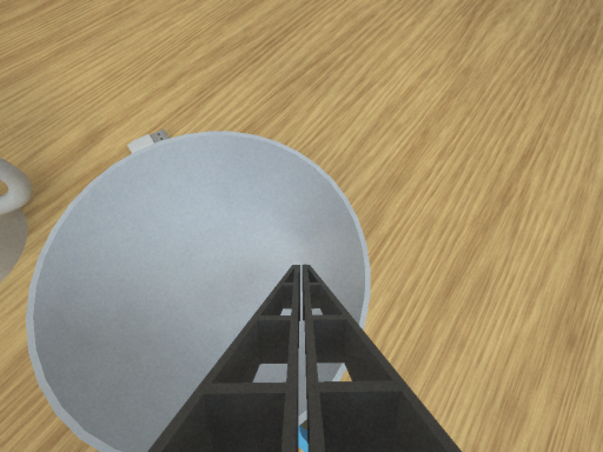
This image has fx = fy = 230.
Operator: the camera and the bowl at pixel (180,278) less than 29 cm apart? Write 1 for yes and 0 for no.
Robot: 1
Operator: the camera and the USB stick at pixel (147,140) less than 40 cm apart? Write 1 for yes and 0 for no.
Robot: 1
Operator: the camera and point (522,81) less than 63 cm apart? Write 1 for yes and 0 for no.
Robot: 1
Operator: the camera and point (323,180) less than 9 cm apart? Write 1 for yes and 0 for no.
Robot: 0
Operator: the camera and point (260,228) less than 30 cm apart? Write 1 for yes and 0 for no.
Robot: 1
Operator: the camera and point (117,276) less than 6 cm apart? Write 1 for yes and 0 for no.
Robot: 0
